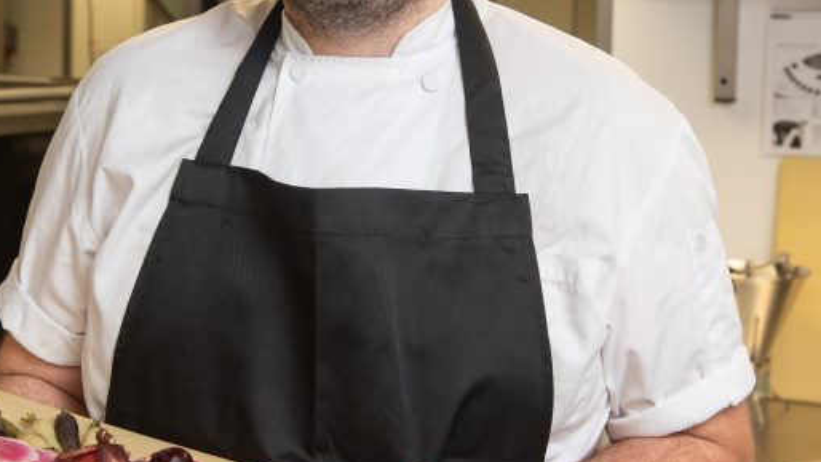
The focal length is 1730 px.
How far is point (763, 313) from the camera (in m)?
2.471
